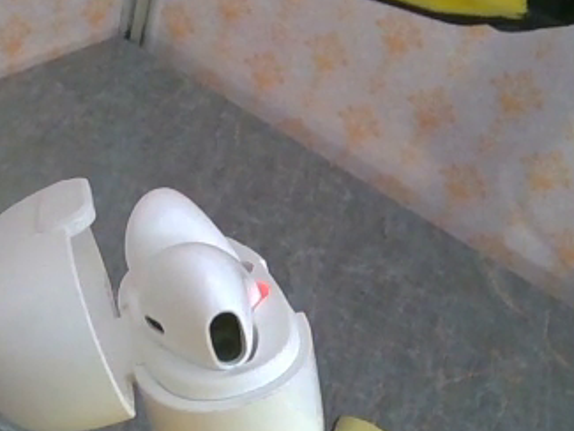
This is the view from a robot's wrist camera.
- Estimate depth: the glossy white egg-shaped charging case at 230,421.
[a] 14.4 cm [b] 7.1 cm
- [b]
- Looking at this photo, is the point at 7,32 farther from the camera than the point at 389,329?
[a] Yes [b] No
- [a]
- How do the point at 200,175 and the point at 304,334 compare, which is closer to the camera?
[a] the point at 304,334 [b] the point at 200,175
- [a]
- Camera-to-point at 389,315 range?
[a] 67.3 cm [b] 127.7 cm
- [a]
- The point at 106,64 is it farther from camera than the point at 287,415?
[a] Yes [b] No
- [a]
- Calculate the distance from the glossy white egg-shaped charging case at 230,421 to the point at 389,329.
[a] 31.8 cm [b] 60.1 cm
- [b]
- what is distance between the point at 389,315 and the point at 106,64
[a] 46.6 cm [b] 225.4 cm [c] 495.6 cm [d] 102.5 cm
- [a]
